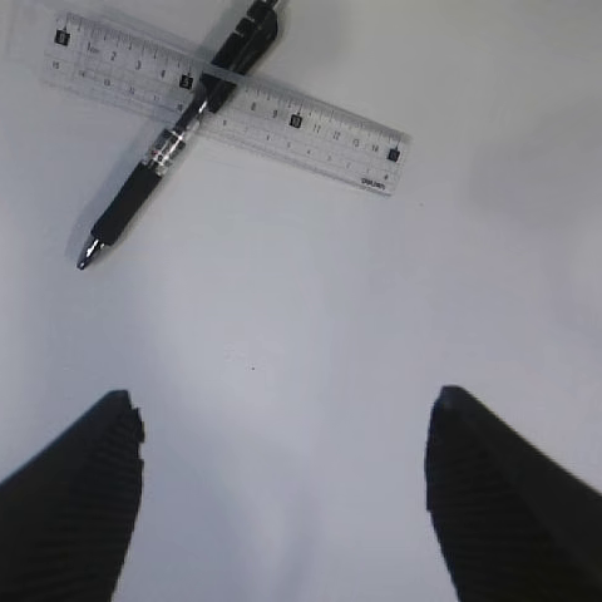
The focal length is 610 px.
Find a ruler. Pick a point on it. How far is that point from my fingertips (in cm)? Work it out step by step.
Where the fingertips would meet: pixel (281, 406), depth ~ 12.1 cm
Ruler: pixel (113, 63), depth ~ 24.9 cm
Forward = object depth - fingertip depth = 24.9 - 12.1 = 12.8 cm
Right of the fingertips ~ -6.9 cm
Down from the fingertips ~ -11.2 cm
Total distance = sqrt(forward**2 + right**2 + down**2) = sqrt(12.8**2 + (-6.9)**2 + (-11.2)**2) = 18.4 cm
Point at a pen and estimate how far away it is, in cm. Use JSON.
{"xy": [252, 38], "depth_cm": 26.1}
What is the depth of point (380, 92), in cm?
28.2
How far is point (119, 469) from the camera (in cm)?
10.3
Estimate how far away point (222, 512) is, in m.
0.311
